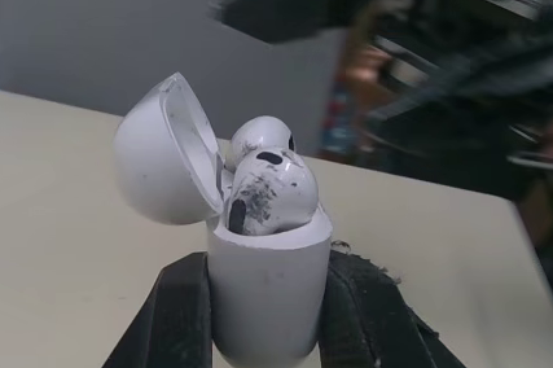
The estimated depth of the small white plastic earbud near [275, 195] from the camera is 0.08 metres.
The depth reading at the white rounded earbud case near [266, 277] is 0.07 metres.
